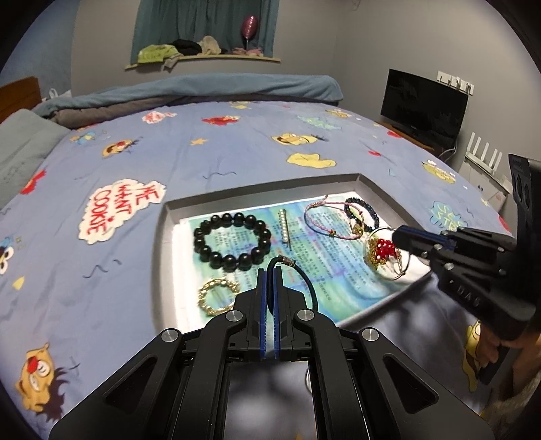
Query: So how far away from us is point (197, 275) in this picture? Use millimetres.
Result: 193 millimetres
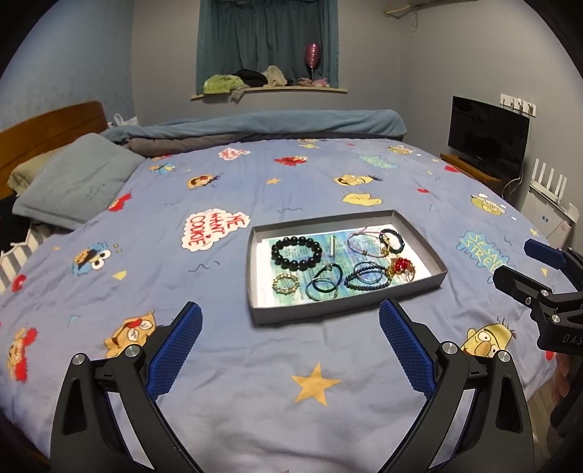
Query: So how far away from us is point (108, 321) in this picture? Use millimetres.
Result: 255 millimetres
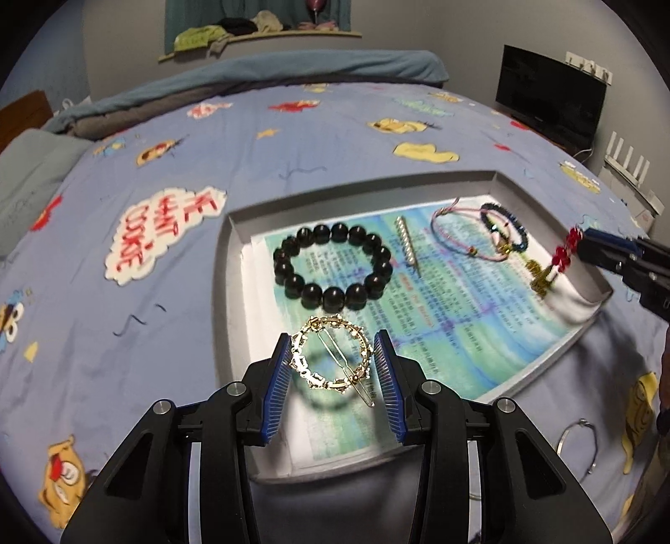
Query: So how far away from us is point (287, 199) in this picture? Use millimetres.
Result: 203 millimetres
